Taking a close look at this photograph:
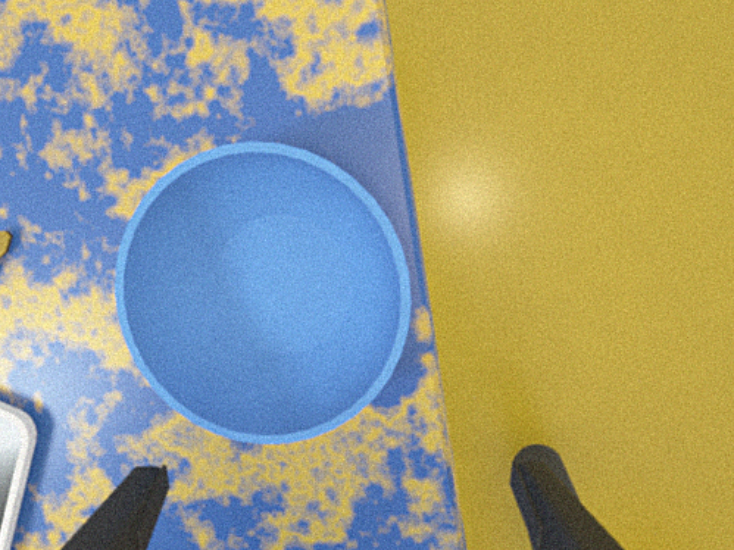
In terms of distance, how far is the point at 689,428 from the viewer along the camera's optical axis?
3.512ft

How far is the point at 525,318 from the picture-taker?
1081 millimetres

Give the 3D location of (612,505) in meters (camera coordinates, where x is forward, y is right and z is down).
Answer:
(1.103, 0.440, 0.414)

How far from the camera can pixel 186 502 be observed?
243 mm

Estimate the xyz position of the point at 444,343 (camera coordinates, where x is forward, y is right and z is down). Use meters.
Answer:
(1.103, 0.139, 0.124)

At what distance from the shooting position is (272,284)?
0.22 metres

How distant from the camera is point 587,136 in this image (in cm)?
103.2

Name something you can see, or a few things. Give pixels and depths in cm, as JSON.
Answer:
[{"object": "bowl", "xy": [262, 293], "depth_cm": 22.4}]

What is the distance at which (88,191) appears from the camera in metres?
0.23

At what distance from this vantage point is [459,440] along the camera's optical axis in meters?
1.12

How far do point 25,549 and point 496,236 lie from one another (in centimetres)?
91.3

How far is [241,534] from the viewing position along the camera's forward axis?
0.24 meters
